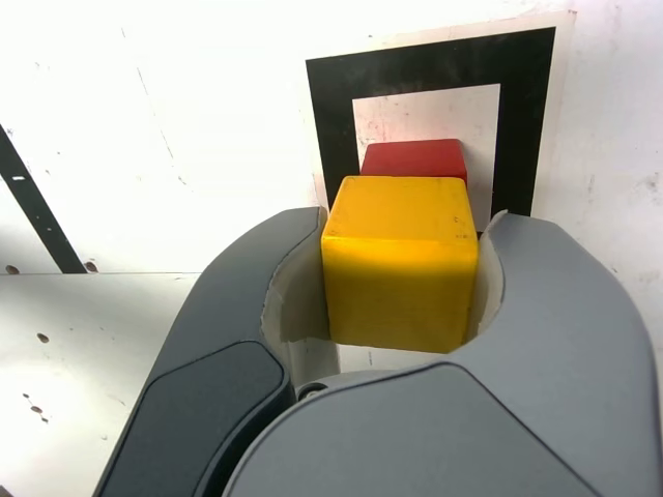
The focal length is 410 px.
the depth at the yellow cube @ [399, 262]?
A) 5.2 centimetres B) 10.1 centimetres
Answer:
B)
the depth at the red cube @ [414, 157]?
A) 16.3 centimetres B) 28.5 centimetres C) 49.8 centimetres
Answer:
A)
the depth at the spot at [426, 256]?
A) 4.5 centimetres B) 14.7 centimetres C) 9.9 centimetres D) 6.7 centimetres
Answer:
C)
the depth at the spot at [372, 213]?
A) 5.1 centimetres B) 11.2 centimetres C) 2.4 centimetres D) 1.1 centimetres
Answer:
B)
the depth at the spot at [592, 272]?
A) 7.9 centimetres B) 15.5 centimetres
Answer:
A)
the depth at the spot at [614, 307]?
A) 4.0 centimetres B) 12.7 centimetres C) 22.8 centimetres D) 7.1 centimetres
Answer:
D)
